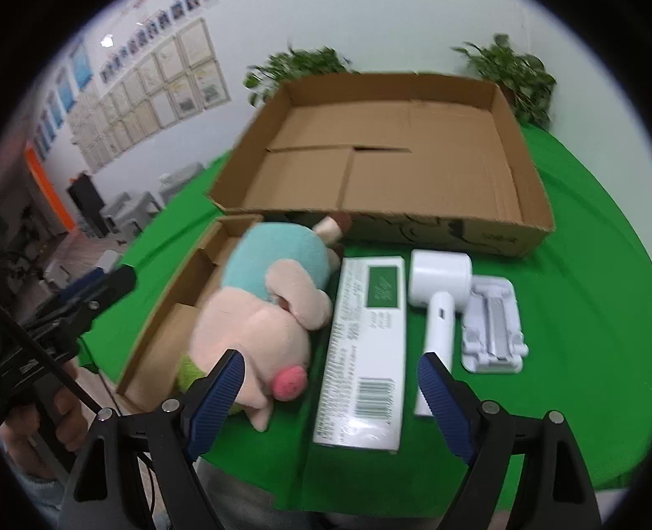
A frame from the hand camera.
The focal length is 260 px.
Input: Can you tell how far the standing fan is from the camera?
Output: Not found
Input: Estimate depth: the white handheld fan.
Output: 20.2 cm
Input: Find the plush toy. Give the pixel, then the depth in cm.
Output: (265, 322), 17.0 cm
